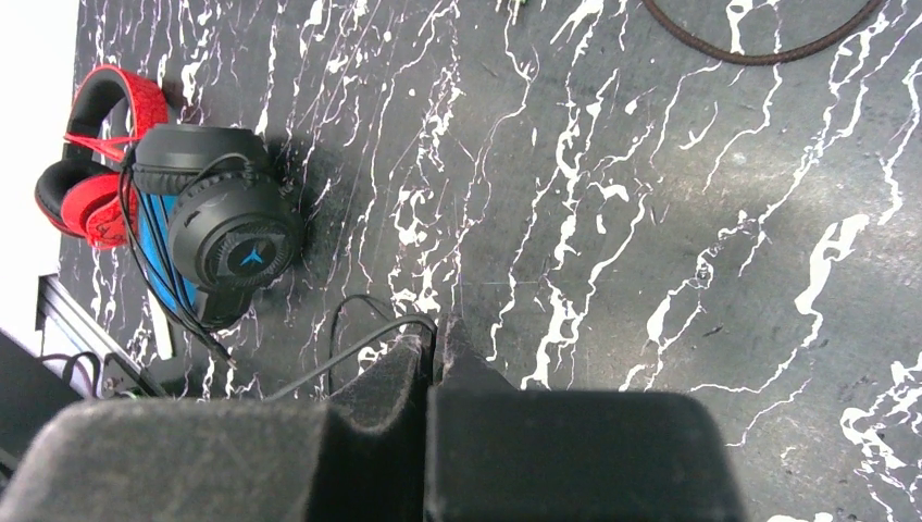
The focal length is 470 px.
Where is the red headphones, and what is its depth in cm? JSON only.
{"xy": [78, 184], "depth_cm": 45.1}
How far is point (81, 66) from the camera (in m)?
0.59
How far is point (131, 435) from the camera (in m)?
0.03
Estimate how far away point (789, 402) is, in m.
0.24
